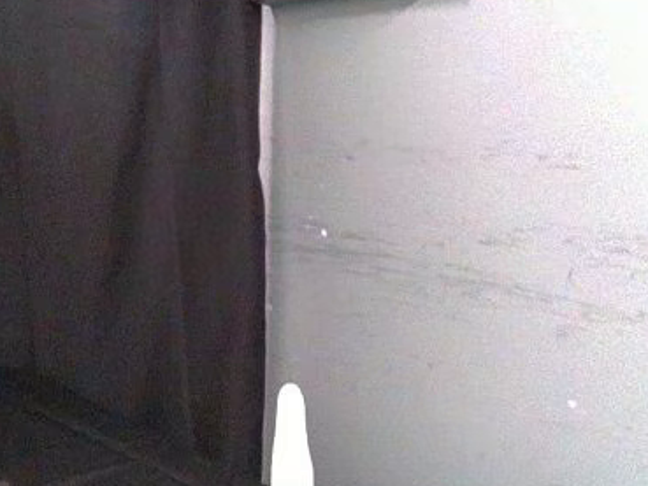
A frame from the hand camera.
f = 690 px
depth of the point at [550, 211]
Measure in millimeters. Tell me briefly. The point at [550, 211] appears at a camera distance of 731 mm.
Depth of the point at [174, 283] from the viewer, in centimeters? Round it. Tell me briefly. The point at [174, 283] has a depth from the camera of 92 cm.
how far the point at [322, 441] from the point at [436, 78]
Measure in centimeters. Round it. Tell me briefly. Straight-line distance, the point at [322, 441] to the point at [436, 78]: 49 cm.
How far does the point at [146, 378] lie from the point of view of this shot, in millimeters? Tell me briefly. The camera sees the point at [146, 378] at a depth of 926 mm.
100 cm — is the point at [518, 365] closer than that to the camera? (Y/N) Y
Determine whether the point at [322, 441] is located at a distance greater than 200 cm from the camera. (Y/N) N
